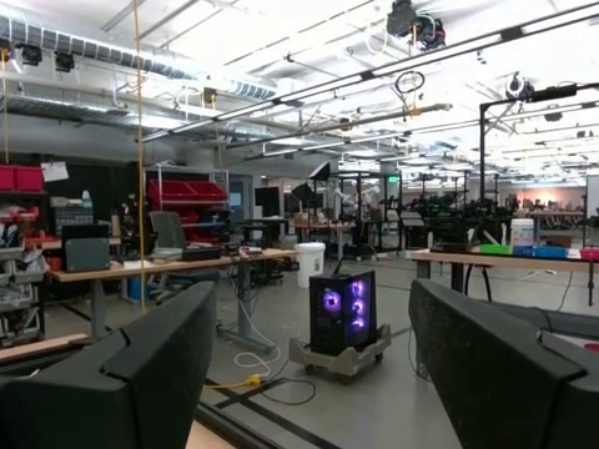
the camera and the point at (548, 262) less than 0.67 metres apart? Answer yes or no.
No.
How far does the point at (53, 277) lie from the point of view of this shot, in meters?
It's about 1.82 metres away.
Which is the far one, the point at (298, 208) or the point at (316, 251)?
The point at (298, 208) is the more distant one.
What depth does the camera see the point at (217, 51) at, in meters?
Close to 3.83 metres.
